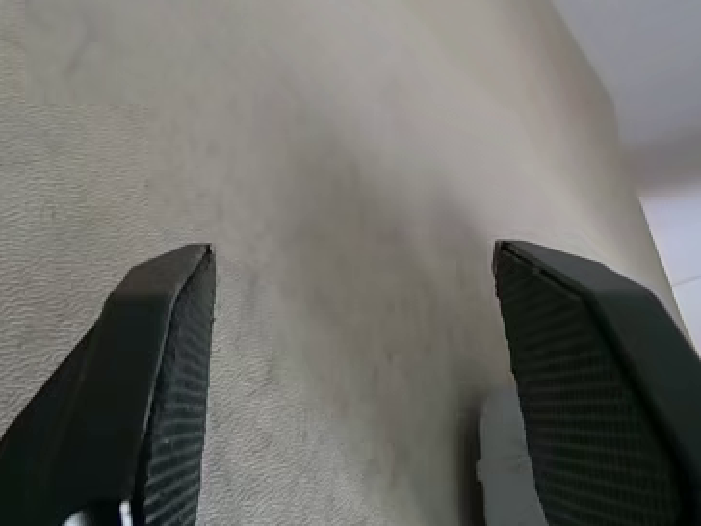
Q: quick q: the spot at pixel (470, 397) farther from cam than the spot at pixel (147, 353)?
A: Yes
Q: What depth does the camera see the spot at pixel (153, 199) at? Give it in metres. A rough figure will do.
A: 0.15
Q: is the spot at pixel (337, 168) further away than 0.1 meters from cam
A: Yes
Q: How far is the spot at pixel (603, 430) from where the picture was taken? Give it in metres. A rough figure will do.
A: 0.08
